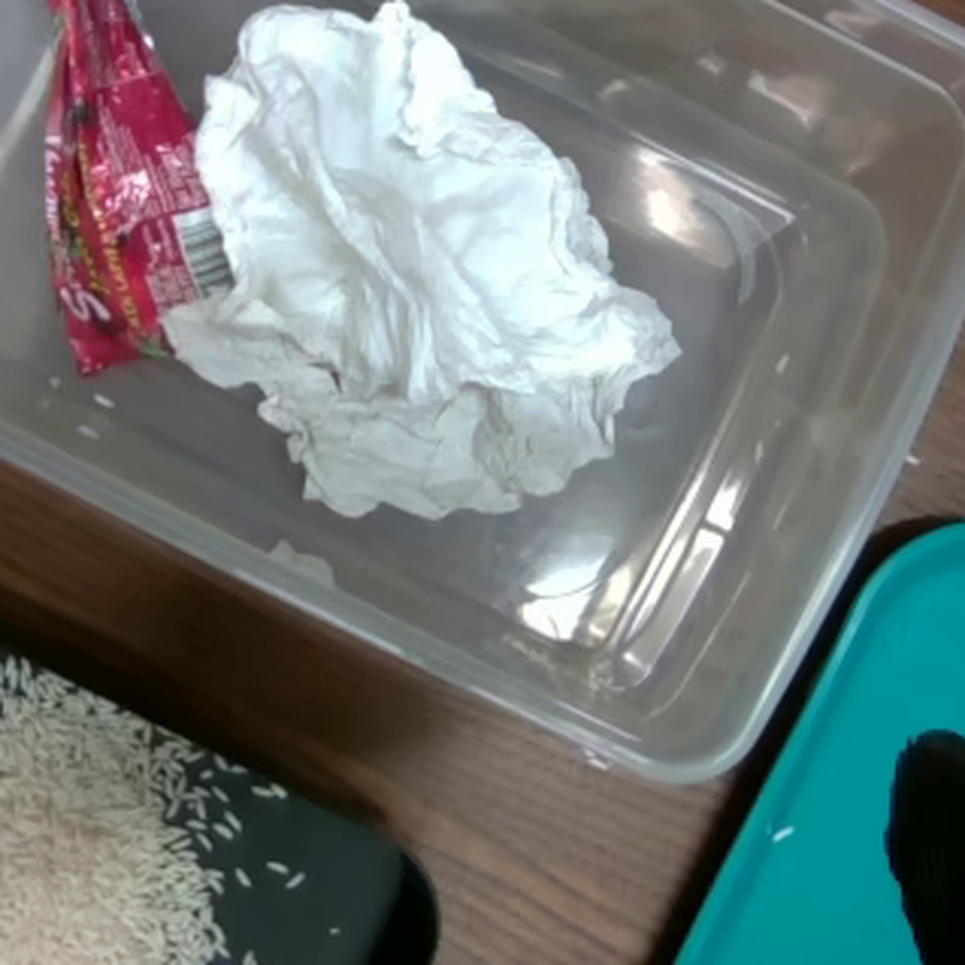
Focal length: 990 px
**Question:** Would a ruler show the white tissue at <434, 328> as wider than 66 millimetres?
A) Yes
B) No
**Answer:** A

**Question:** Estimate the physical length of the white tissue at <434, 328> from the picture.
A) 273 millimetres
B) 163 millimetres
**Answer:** B

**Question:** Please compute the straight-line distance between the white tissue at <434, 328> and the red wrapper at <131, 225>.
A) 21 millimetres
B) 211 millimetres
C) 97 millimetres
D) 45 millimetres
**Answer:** C

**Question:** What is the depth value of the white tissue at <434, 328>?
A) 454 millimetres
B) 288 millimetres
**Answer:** B

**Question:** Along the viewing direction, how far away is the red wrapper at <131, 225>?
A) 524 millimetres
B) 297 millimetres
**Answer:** B

